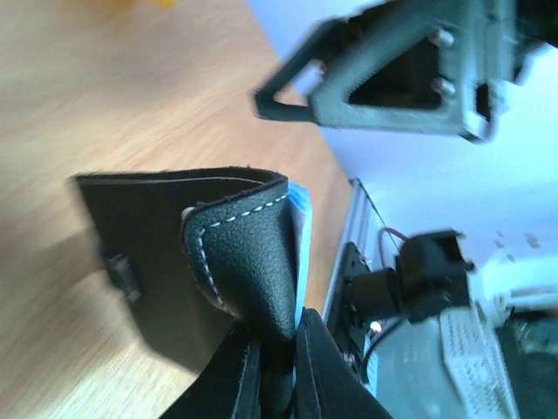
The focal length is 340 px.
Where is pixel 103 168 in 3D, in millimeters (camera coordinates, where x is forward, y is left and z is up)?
(223, 113, 25)

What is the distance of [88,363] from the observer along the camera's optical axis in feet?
0.576

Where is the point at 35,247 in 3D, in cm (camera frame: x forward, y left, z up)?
(17.4, 12.4, -2.1)

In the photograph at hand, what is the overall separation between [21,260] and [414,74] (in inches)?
8.36

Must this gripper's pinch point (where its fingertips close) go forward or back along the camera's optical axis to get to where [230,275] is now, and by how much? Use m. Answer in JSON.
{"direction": "back", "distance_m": 0.022}

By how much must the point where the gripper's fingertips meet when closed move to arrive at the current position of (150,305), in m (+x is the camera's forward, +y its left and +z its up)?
(0.060, 0.058, -0.011)

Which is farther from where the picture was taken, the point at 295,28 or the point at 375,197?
the point at 375,197

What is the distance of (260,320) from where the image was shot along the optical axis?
0.075 metres

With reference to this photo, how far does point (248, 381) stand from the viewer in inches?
2.50

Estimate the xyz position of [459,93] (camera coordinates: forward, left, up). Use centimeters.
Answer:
(15.1, -8.2, 5.1)

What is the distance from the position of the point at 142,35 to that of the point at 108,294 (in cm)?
23.1

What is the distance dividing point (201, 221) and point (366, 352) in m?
0.413

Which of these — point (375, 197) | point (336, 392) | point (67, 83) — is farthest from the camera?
point (375, 197)

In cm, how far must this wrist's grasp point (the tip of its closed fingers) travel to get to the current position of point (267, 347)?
1.9

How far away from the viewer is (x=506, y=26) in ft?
0.501

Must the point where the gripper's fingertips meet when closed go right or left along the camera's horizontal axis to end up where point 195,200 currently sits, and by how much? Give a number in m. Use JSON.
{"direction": "left", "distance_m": 0.027}

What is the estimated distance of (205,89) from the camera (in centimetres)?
35.3

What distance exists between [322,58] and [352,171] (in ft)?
1.644

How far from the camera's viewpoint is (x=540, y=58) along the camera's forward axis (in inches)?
19.41

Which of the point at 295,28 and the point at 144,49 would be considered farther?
the point at 295,28

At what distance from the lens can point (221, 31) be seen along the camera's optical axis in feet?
1.420

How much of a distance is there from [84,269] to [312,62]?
17.6cm

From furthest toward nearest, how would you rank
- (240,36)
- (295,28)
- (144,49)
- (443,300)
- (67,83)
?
(295,28), (240,36), (443,300), (144,49), (67,83)

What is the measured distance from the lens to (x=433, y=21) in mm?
138

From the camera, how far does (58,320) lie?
17.1 centimetres

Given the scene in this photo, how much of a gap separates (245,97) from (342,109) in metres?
0.303

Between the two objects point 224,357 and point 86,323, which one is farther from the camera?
point 86,323
